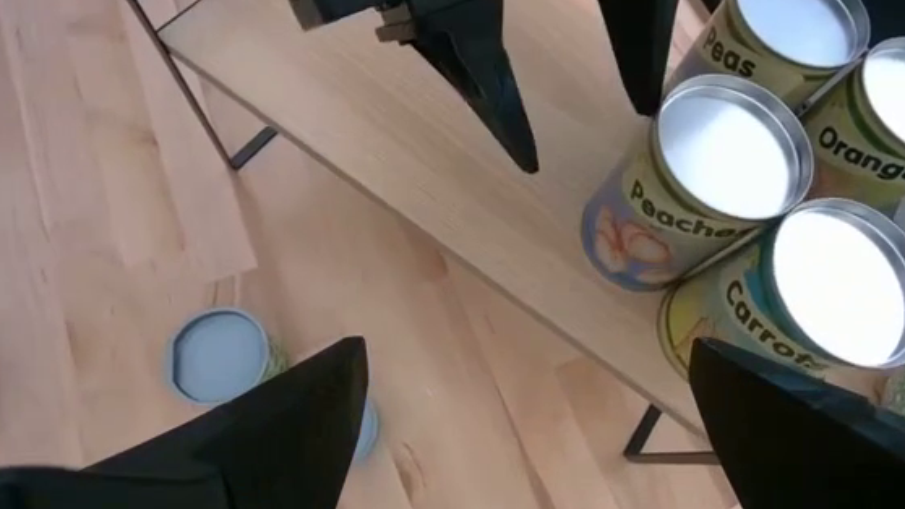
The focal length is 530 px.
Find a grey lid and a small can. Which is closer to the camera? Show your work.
Grey lid: pixel (219, 344), depth ~ 34.3 cm
Small can: pixel (785, 34), depth ~ 24.0 cm
Compare the depths: 24.0 < 34.3
Closer to the camera: small can
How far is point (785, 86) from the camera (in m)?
0.247
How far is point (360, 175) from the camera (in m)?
0.294
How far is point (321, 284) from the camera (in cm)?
41.9
